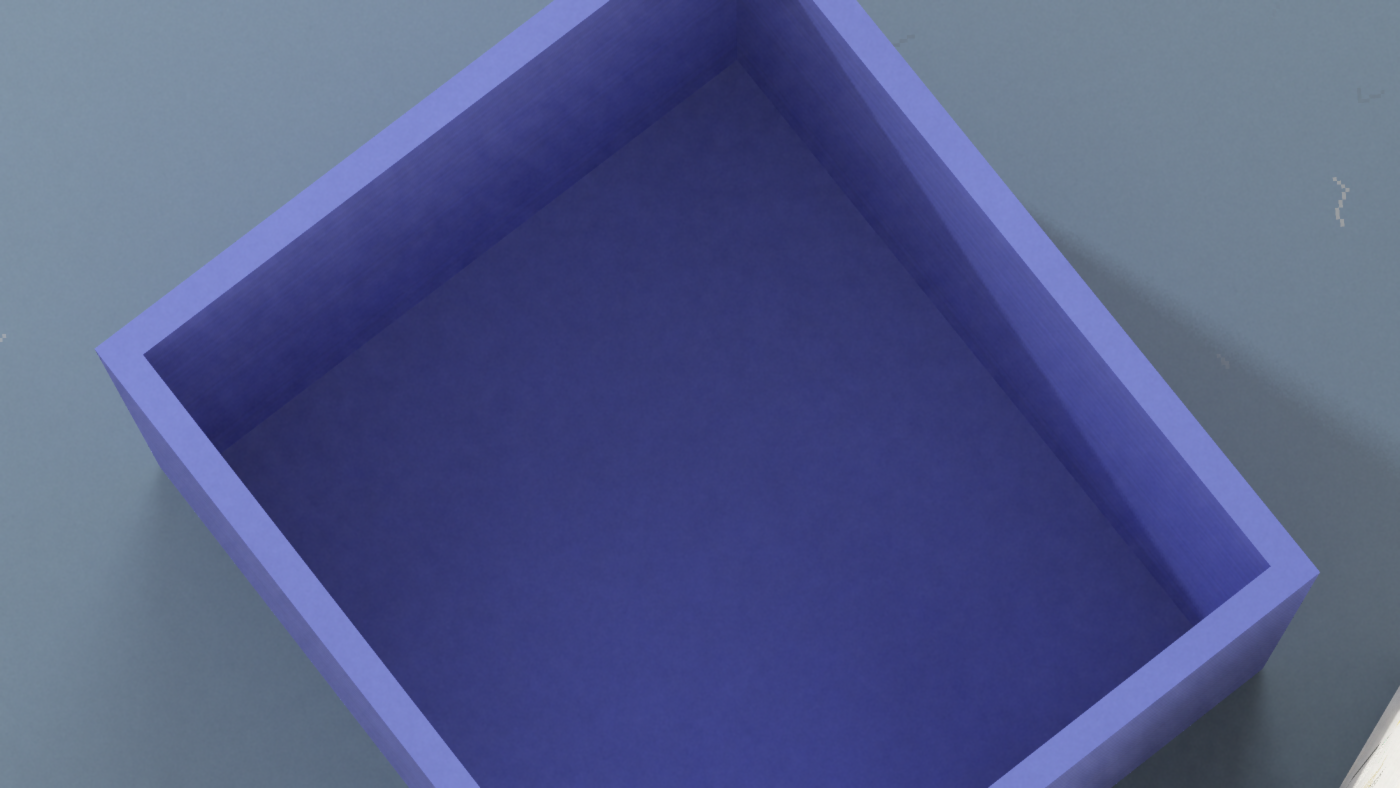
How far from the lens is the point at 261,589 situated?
0.803 meters

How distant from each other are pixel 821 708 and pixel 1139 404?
0.305ft

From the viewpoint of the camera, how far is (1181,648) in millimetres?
737

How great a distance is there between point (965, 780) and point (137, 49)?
0.152 m

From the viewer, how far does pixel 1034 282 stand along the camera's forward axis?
75.0 centimetres

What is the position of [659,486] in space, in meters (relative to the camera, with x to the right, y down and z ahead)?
(-0.005, 0.013, 0.824)

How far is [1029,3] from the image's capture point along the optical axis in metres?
0.839

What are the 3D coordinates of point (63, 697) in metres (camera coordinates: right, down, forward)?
(-0.086, 0.041, 0.822)

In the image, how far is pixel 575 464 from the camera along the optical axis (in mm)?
824

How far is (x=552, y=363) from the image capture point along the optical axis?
2.713 feet

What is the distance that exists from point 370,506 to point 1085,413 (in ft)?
0.341

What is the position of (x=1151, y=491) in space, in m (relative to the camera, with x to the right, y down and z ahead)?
(0.058, 0.012, 0.777)

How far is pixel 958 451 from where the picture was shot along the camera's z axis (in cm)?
82.4

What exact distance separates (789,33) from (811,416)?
6.5 cm

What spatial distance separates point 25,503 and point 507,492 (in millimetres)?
66

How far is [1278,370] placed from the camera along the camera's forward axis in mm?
829

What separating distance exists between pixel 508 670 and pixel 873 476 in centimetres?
5.6

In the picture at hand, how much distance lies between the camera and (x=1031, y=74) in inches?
32.95
